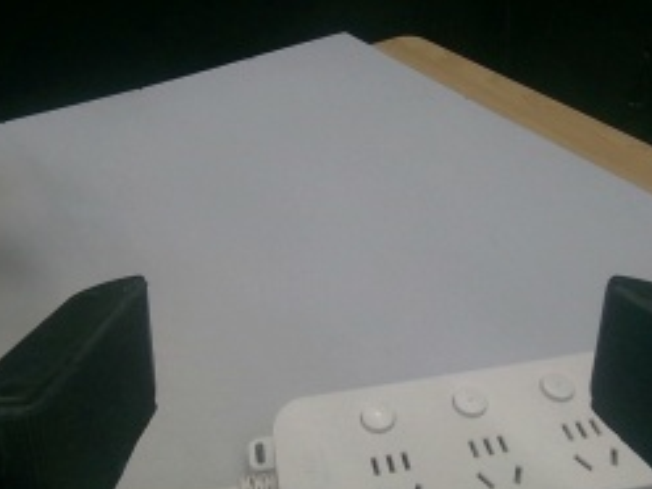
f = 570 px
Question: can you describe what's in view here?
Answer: a white power strip with round buttons and several sockets sits on a pale, flat surface, partly cut off at the bottom of the photo. two dark gripper fingers stick in from the left and right edges. a light wooden edge shows at the upper right, and the background is very dark.

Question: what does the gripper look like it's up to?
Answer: it seems to be working with the power strip, maybe about to press a button or plug or unplug something.

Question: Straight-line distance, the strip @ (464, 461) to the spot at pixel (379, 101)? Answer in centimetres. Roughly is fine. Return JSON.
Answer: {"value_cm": 39}

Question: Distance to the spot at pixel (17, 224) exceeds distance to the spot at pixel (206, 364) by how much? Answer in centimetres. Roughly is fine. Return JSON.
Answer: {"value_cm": 9}

